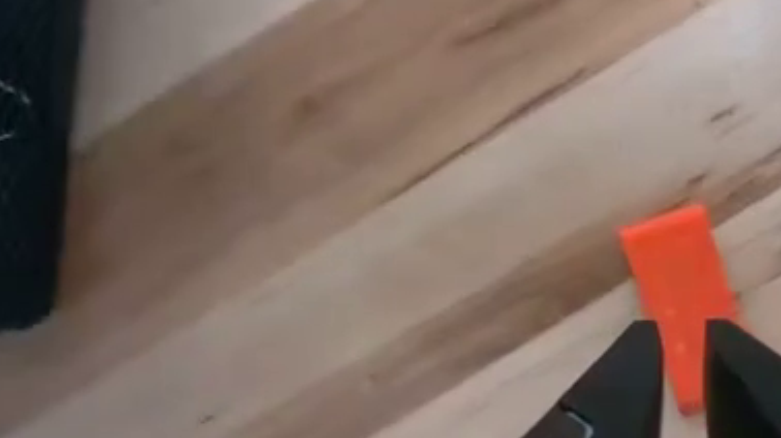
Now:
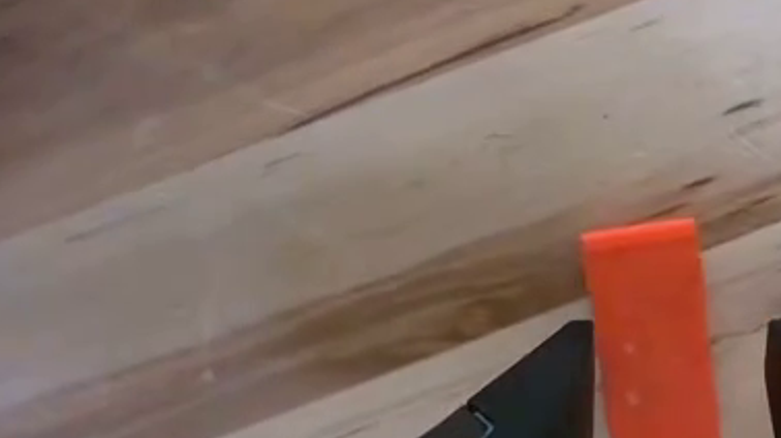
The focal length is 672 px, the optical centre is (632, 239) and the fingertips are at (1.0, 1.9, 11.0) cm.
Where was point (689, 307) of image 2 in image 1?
[710, 274]
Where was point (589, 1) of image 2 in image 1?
[590, 63]
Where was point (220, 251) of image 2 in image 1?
[361, 291]
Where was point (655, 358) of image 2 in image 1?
[692, 317]
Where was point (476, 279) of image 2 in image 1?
[547, 279]
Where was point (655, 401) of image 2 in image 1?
[697, 349]
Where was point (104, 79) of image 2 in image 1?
[266, 182]
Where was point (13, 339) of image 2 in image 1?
[227, 382]
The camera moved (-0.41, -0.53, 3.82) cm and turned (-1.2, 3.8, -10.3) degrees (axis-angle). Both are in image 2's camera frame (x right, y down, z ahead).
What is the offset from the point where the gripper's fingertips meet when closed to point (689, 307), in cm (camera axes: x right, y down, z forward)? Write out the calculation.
Match in image 1: (710, 274)
Lens distortion: small
Without the rotation = (710, 274) rotated by (1.2, -3.8, 10.3) degrees = (659, 269)
Parallax in y = 269 - 307 = -38 px
Pixels from centre = 269 - 239 = 30 px
Depth = (focal length * move down - pixels from centre * move ahead) / parallax = (672 * (-0.53) - 30 * 3.82) / (-38) = (-356.16 - 114.6) / (-38) = -470.76 / (-38) = 12.4 cm
Right of the camera = (x - centre x) * depth / focal length = (689 - 632) * 12.4 / 672 = 1.1 cm
Down from the camera = (y - centre y) * depth / focal length = (307 - 239) * 12.4 / 672 = 1.3 cm
From the fingertips = (right, down, depth) - fingertips = (1.1, 1.3, 12.4) - (1.0, 1.9, 11.0) = (0.1, -0.6, 1.4) cm
If I closed now, would that point be between the fingertips? no
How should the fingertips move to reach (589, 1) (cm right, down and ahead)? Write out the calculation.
Match in image 1: (590, 63)
Lens distortion: small
Without the rotation = (590, 63) rotated by (1.2, -3.8, 10.3) degrees = (579, 38)
Parallax in y = 38 - 1 = 37 px
Pixels from centre = 38 - 239 = -201 px
Depth = (focal length * move down - pixels from centre * move ahead) / parallax = (672 * (-0.53) - (-201) * 3.82) / 37 = (-356.16 - (-767.82)) / 37 = 411.66 / 37 = 11.1 cm
Right of the camera = (x - centre x) * depth / focal length = (589 - 632) * 11.1 / 672 = -0.7 cm
Down from the camera = (y - centre y) * depth / focal length = (1 - 239) * 11.1 / 672 = -3.9 cm
From the fingertips = (right, down, depth) - fingertips = (-0.7, -3.9, 11.1) - (1.0, 1.9, 11.0) = (-1.7, -5.8, 0.1) cm
If I closed now, would that point be between the fingertips? no
